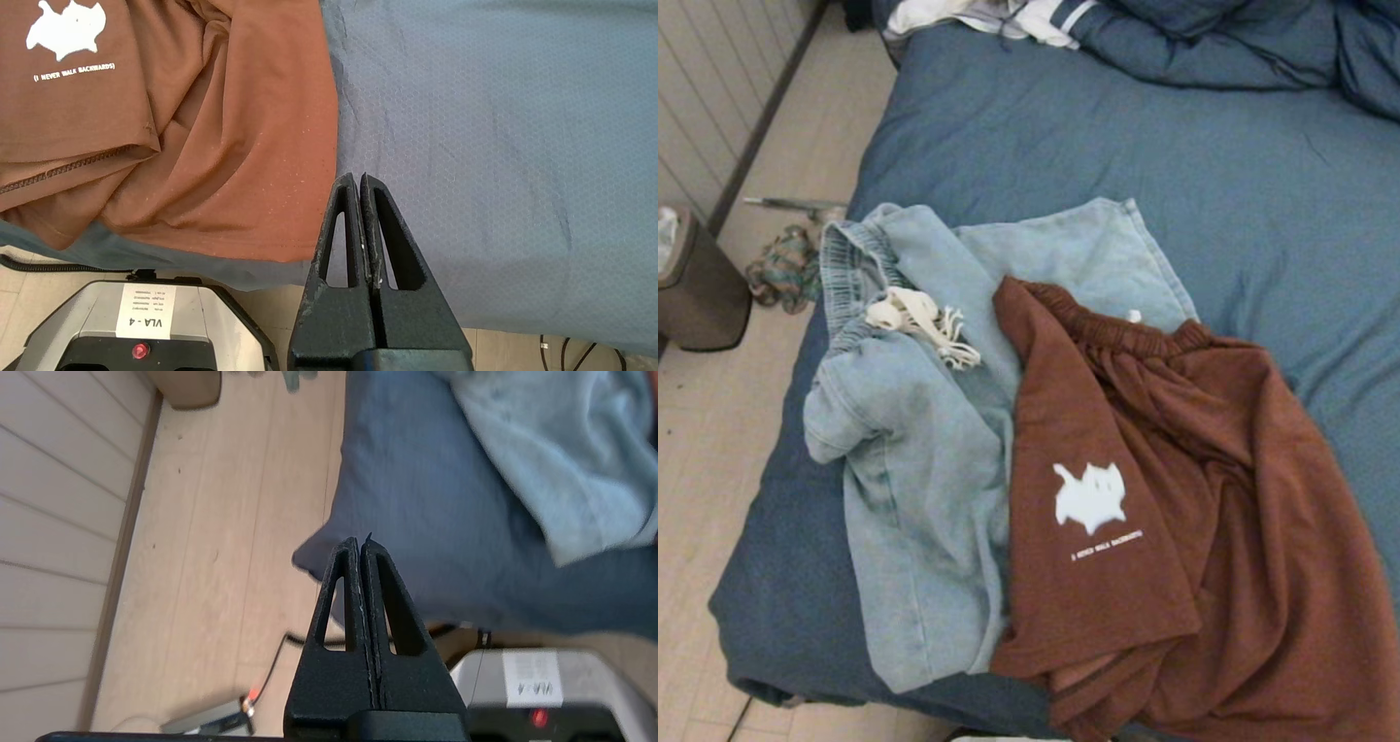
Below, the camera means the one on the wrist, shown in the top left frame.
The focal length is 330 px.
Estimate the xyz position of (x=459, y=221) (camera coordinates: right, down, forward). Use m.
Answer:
(0.132, 0.036, 0.337)

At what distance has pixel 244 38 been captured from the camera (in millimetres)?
352

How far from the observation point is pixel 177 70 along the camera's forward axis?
350 mm

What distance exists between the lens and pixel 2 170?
0.994 feet

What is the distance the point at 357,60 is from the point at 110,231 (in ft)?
1.08

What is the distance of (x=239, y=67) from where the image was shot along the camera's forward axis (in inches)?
13.57

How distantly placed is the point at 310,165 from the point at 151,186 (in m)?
0.16

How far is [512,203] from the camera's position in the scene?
342 mm

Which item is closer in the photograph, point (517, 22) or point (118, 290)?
point (517, 22)

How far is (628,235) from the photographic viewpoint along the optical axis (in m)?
0.34

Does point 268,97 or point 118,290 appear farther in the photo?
point 118,290

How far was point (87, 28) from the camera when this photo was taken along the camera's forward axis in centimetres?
32.8

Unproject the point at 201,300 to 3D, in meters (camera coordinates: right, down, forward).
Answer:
(-0.268, 0.235, 0.678)

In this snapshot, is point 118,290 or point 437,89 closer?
point 437,89

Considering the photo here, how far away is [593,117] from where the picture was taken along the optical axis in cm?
37.1

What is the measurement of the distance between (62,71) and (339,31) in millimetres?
289

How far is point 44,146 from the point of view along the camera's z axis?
0.998 feet

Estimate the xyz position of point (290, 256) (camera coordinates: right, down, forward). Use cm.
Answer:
(-3.9, 6.7, 31.5)

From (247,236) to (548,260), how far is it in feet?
0.99

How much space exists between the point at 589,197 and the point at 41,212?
0.56m

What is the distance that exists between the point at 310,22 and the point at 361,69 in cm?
7.7
